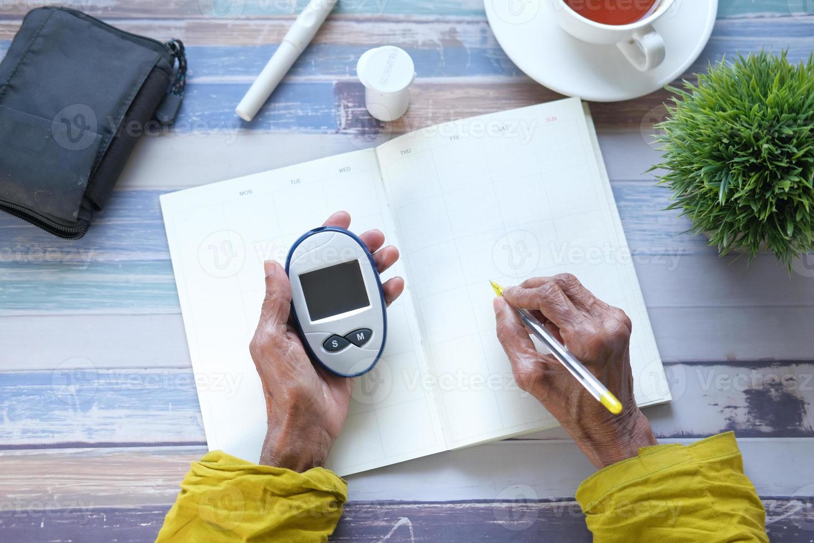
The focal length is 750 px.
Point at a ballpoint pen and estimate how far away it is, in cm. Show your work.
Location: (566, 359)
Opposite edges: (489, 281), (619, 413)
Apparent span = √((619 − 489)² + (413 − 281)²) = 185 px
Real span ≈ 12.3 cm
Depth = focal length × real span ÷ apparent span = 750 × 12.3 ÷ 185 = 49.9 cm
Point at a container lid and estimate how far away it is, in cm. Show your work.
Location: (386, 69)
Opposite edges: (356, 66), (414, 72)
Apparent span = √((414 − 356)² + (72 − 66)²) = 58 px
Real span ≈ 4.3 cm
Depth = focal length × real span ÷ apparent span = 750 × 4.3 ÷ 58 = 55.6 cm
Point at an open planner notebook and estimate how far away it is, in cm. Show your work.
Location: (442, 265)
Opposite edges: (190, 331), (617, 225)
Apparent span = √((617 − 190)² + (331 − 225)²) = 440 px
Real span ≈ 34.1 cm
Depth = focal length × real span ÷ apparent span = 750 × 34.1 ÷ 440 = 58.1 cm
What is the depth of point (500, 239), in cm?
57.9
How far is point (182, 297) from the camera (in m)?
0.581
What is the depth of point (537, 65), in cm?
58.1
